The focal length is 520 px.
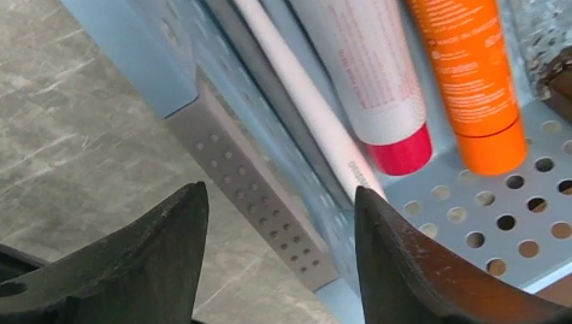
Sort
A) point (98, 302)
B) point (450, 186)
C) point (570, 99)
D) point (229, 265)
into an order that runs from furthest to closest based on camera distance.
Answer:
1. point (229, 265)
2. point (450, 186)
3. point (570, 99)
4. point (98, 302)

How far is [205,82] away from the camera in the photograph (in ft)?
0.430

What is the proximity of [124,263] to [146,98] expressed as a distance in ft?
0.137

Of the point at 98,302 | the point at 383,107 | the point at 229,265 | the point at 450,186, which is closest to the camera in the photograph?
the point at 98,302

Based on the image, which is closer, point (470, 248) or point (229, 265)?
point (470, 248)

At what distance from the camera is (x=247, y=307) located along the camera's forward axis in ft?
0.963

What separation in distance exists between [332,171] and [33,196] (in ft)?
0.417

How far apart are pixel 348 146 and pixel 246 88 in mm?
60

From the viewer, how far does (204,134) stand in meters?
0.126

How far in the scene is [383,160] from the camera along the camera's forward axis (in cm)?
21.9

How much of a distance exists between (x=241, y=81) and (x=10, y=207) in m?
0.121

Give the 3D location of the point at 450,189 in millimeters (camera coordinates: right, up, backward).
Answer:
(77, -13, -241)

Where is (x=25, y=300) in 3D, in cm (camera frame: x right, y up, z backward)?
(-3.4, -1.8, -6.9)

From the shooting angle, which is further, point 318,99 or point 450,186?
point 450,186

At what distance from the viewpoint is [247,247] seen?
26.8 centimetres

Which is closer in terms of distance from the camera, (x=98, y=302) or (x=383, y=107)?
(x=98, y=302)

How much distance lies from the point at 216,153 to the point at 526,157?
0.163 m

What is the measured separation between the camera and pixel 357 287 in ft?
0.586

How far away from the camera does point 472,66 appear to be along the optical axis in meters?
0.198

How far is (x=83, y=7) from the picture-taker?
0.102 meters

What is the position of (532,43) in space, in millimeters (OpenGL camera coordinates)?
(114, 55, -234)

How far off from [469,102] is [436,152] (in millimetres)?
54

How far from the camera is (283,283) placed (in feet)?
0.949
